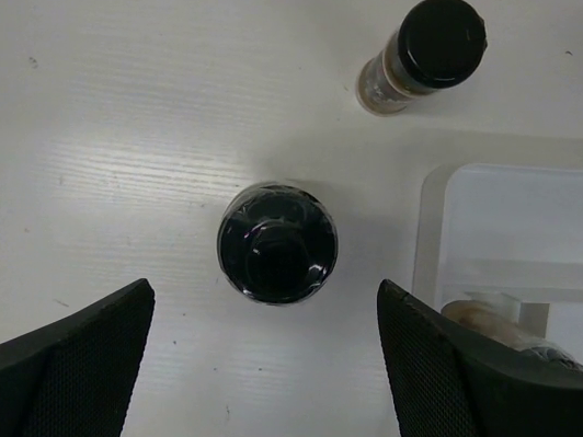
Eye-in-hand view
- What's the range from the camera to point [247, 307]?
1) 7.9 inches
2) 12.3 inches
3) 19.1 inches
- 2
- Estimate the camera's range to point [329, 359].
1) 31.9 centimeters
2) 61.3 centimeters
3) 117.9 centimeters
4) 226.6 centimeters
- 1
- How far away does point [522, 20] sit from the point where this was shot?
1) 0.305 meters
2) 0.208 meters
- 1
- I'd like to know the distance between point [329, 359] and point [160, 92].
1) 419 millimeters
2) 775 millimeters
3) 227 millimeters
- 3
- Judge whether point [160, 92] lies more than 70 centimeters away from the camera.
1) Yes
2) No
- 2
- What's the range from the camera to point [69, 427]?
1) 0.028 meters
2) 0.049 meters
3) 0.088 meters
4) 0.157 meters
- 3
